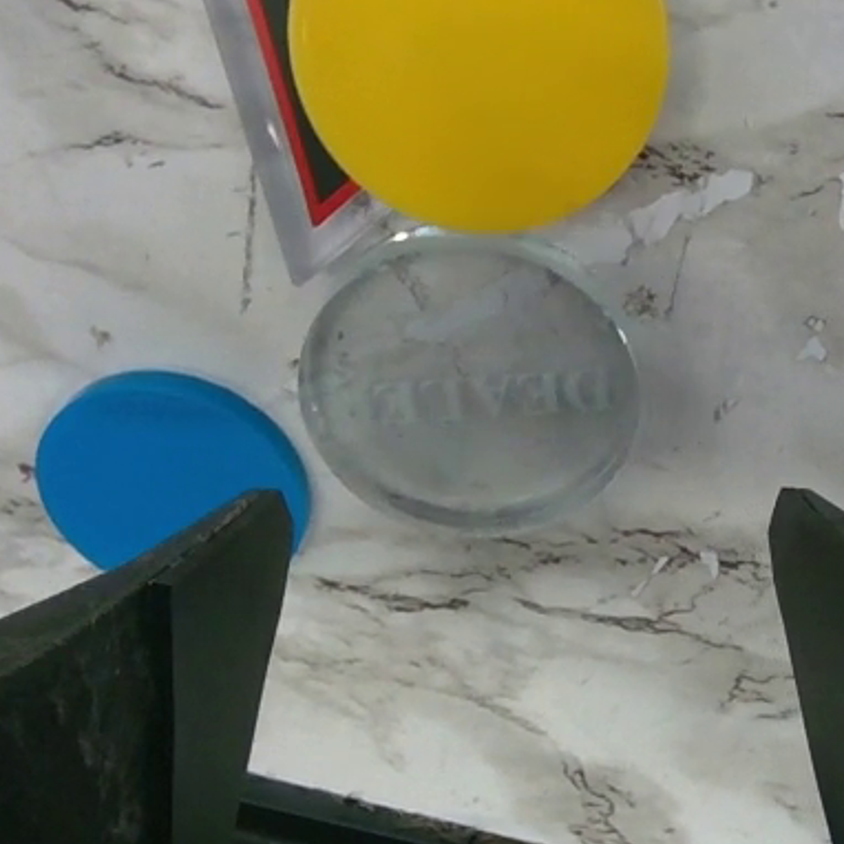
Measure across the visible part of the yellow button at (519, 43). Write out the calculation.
Physical size ≈ 4.9 cm
Opposite edges: (290, 43), (666, 43)
Apparent size = 666 − 290 = 376 px
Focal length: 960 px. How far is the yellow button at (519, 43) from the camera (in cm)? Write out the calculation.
Depth = focal length × physical size / apparent size = 960 × 4.9 / 376 = 12.5 cm
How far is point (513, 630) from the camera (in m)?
0.200
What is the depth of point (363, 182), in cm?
13.4
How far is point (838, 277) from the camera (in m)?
0.157
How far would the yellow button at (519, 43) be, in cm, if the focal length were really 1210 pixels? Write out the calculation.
Depth = focal length × physical size / apparent size = 1210 × 4.9 / 376 = 15.8 cm
